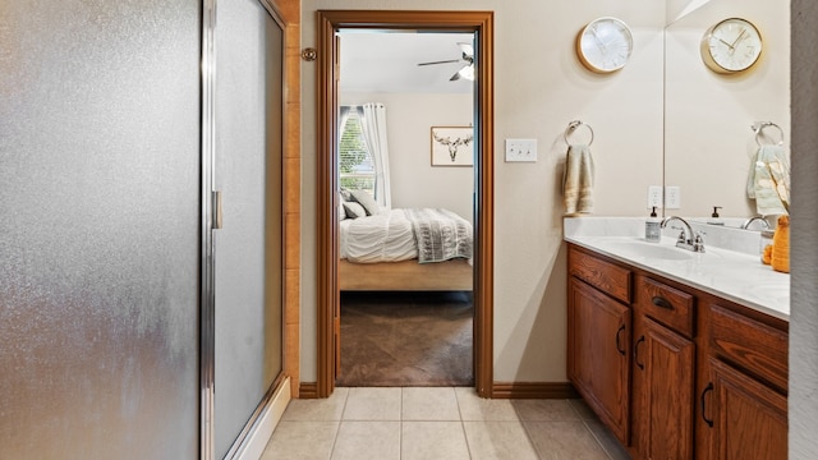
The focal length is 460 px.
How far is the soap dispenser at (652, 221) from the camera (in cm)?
227.8
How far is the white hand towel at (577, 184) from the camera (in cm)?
230.1
